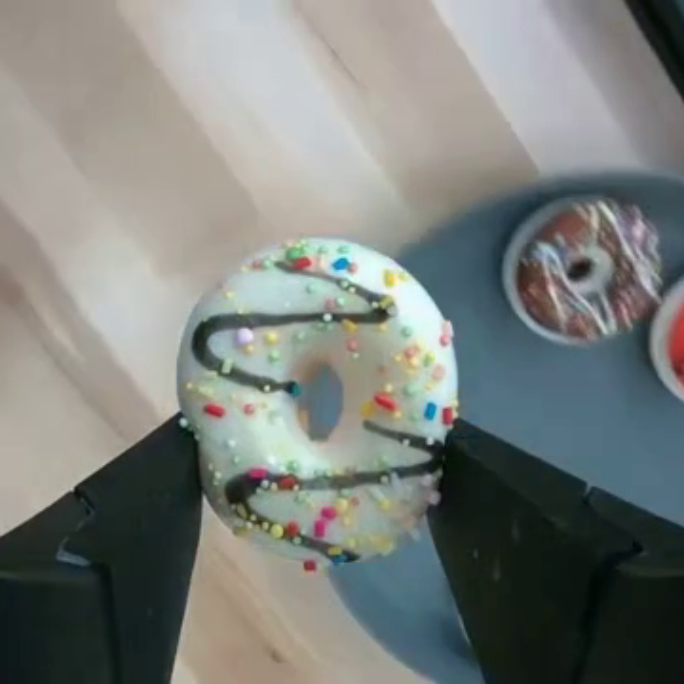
### Scanning the photo from left to right, which object comes up first: the cream donut at (320, 304) or the brown donut at (586, 274)?
the cream donut

### If the gripper traveled in a straight line from the camera to each object, which trip would be shorter, the cream donut at (320, 304) or the brown donut at (586, 274)?
the cream donut

### Counting pixel columns from the left edge, does the brown donut at (586, 274) come before the middle column?
no

### If the camera were focused on the cream donut at (320, 304), would switching to the brown donut at (586, 274) mean focusing nearer?
no

